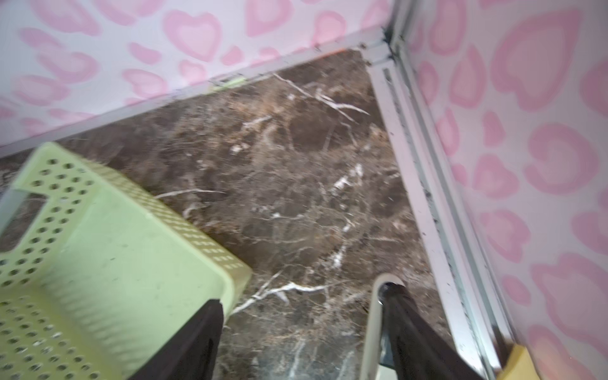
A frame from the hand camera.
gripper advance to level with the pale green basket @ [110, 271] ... 16 cm
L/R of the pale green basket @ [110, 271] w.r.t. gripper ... left
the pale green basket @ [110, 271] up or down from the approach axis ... down
